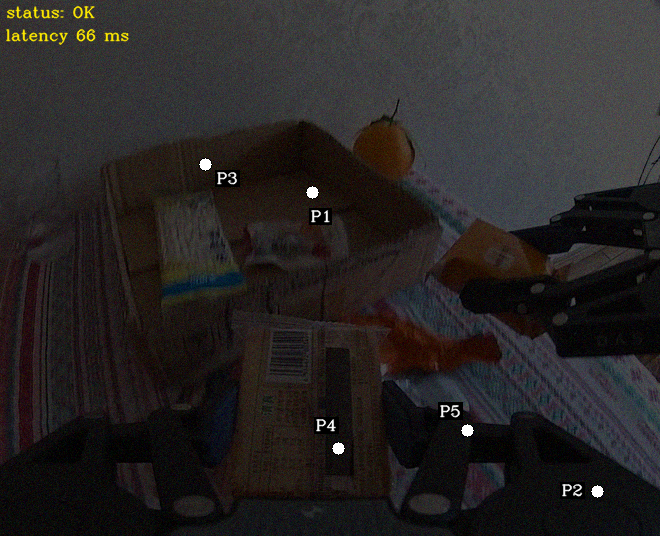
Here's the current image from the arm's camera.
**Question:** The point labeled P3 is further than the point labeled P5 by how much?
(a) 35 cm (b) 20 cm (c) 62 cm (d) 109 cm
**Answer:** (a)

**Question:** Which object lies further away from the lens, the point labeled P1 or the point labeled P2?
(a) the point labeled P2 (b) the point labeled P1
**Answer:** (b)

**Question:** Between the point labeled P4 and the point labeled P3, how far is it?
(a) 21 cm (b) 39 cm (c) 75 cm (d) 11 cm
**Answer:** (b)

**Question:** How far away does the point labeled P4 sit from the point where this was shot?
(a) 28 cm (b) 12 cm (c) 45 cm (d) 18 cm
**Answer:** (b)

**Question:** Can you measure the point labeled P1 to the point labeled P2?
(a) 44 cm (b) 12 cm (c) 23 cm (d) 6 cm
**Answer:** (a)

